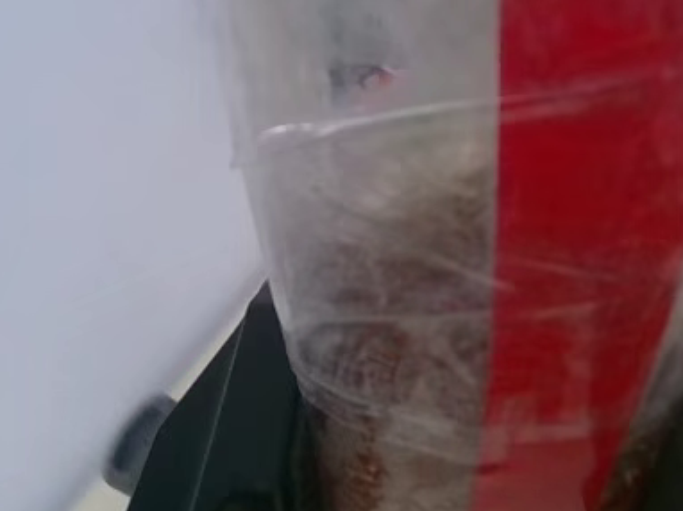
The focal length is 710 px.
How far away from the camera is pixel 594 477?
6.4cm

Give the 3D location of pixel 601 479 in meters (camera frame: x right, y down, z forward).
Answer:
(0.024, 0.021, 0.065)

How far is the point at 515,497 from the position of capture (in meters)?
0.064

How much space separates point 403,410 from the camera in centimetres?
6.1

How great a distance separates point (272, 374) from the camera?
67mm

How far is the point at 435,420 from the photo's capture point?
0.199ft

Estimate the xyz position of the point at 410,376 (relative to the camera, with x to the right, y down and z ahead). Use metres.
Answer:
(0.006, 0.010, 0.060)

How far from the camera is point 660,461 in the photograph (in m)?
0.066

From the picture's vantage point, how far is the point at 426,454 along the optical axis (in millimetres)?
62

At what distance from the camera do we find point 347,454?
0.218 ft

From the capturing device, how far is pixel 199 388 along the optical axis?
6.9 centimetres
